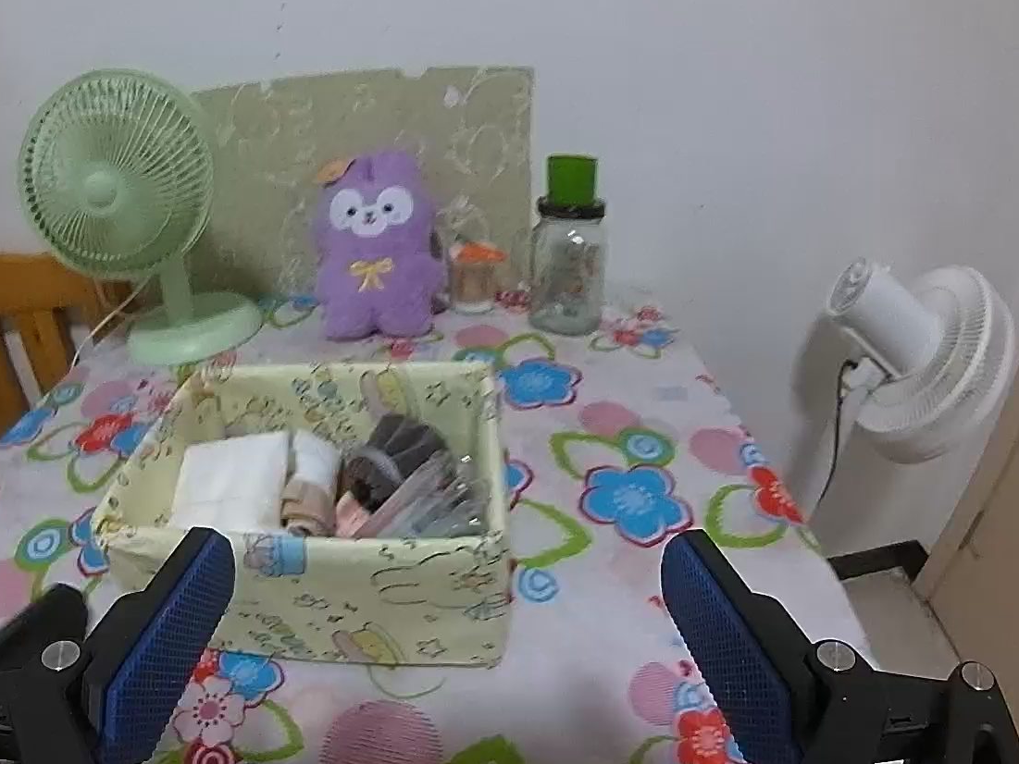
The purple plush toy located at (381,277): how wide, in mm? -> 124 mm
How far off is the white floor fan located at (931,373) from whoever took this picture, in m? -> 0.520 m
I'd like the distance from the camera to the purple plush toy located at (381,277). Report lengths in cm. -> 58.3 cm
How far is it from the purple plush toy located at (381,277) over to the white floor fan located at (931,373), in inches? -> 26.8 in
